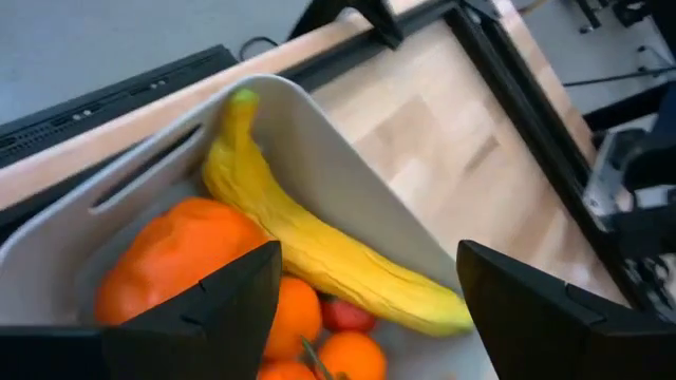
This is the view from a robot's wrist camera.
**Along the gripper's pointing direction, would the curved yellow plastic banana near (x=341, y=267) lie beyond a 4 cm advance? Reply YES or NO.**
YES

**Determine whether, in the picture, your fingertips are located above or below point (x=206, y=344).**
above

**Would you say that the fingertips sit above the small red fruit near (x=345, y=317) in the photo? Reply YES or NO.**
YES

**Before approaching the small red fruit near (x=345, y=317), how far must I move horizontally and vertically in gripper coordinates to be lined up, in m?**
left by 0.007 m, then down by 0.086 m

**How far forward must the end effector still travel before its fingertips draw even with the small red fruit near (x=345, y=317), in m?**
0.073 m

